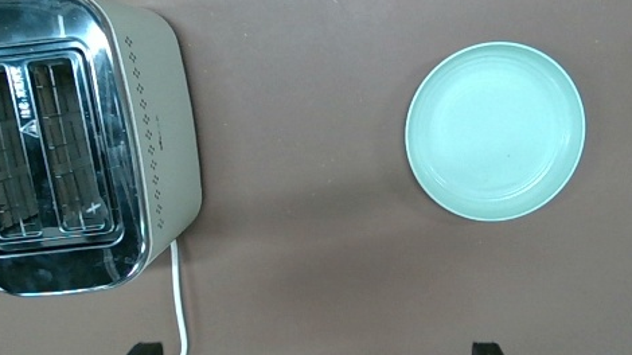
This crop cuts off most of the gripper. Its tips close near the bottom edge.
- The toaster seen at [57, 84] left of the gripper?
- Yes.
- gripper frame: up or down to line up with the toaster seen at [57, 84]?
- Up.
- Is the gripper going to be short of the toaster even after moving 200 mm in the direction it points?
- Yes.
